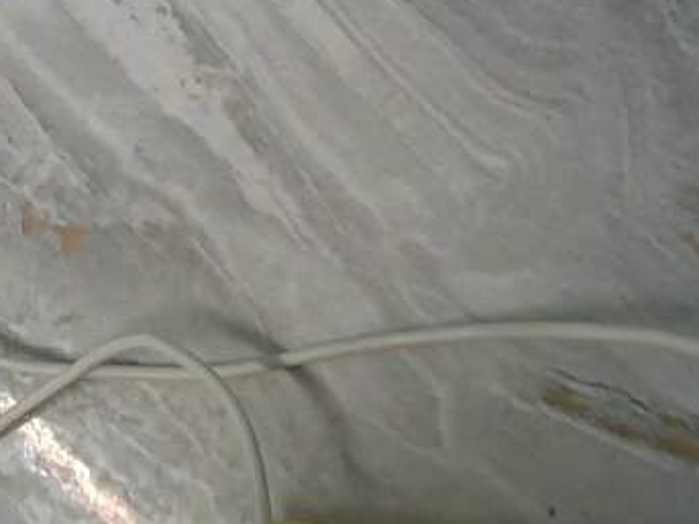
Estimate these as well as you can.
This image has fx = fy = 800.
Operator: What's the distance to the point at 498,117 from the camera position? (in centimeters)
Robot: approximately 9.6 centimeters
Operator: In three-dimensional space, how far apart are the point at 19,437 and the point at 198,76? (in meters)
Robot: approximately 0.055 meters
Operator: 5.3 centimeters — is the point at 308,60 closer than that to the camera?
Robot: no
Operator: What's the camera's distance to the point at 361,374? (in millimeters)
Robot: approximately 96 millimeters
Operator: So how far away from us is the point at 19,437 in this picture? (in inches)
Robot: approximately 4.1 inches
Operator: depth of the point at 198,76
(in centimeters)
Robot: approximately 10.6 centimeters
